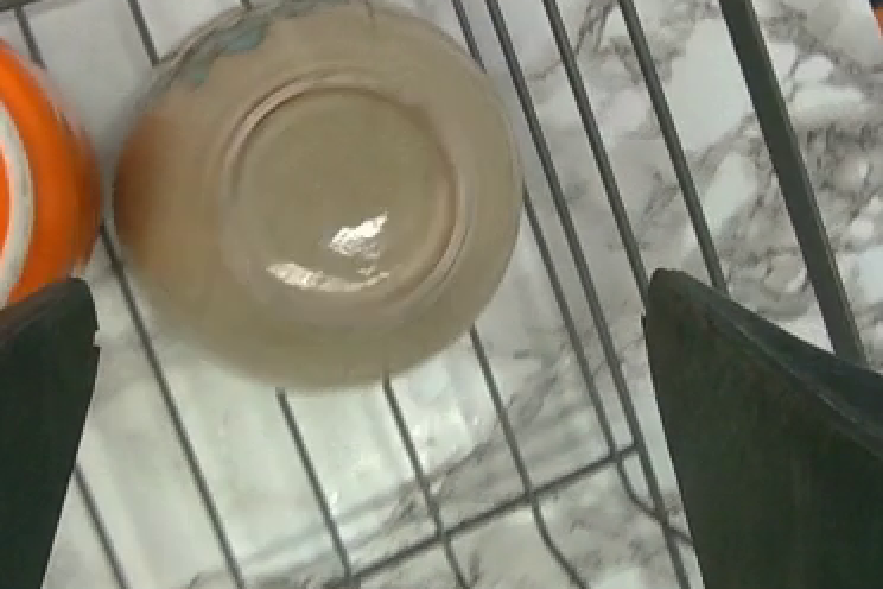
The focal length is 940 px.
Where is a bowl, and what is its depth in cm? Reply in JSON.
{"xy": [321, 186], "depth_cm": 20.4}
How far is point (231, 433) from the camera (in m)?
0.291
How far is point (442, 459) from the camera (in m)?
0.308
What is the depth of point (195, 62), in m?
0.212
